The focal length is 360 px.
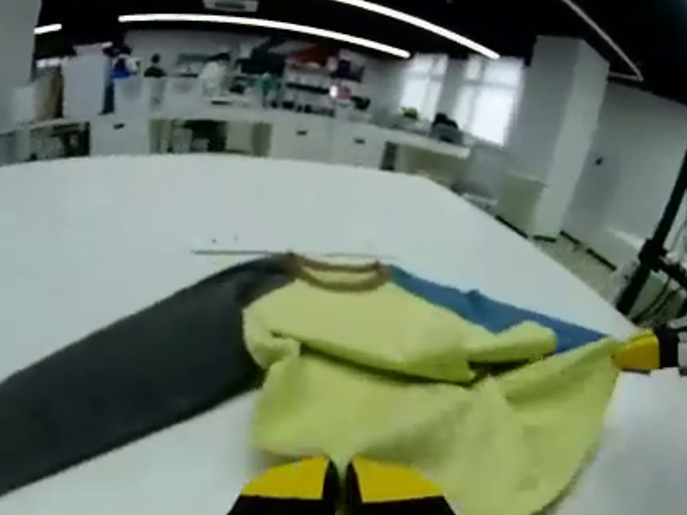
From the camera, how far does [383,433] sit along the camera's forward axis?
223 millimetres

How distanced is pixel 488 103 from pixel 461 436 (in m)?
5.993

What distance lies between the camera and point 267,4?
5194mm

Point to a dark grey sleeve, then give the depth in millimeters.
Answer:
(74, 400), 193 millimeters

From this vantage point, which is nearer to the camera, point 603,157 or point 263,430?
point 263,430

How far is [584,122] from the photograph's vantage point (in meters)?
3.621

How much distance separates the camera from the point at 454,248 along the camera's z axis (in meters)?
0.625

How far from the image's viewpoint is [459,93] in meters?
5.657

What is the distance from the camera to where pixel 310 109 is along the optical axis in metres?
5.633

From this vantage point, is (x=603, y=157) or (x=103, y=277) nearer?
(x=103, y=277)

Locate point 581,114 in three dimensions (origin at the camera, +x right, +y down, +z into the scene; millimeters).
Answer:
(2896, -1870, 3549)

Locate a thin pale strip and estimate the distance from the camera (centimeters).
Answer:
(227, 253), 43.7 centimeters

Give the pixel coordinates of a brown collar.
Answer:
(337, 272)

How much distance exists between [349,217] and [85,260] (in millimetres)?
435

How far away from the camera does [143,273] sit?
1.174 ft

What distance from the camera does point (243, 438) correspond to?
0.209m

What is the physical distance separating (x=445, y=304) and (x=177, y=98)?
220.4 cm

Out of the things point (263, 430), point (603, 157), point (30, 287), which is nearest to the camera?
point (263, 430)

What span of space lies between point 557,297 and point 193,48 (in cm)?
709.7

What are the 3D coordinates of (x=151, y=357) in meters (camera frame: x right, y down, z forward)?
(-0.152, 0.076, 0.253)
